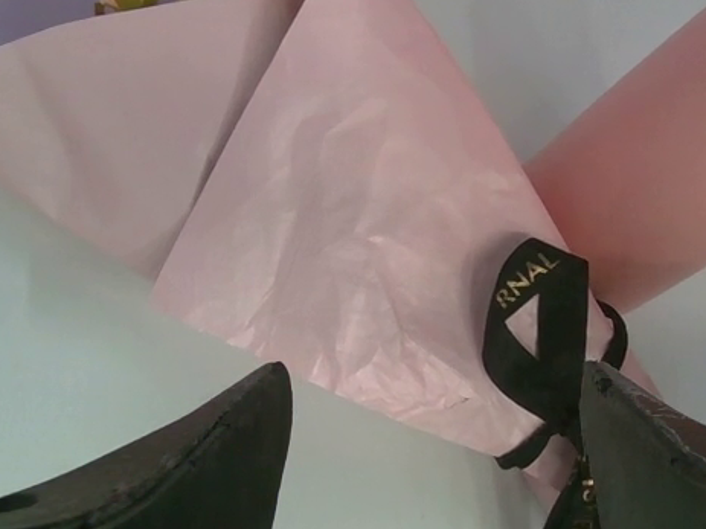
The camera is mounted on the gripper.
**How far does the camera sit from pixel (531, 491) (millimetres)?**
about 367 mm

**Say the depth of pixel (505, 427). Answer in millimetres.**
about 312 mm

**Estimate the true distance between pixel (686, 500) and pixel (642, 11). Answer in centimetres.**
about 60.2 cm

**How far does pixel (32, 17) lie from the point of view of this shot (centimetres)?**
about 39.4 cm

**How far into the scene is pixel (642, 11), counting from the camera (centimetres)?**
about 57.5 cm

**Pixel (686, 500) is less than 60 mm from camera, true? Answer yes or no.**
no

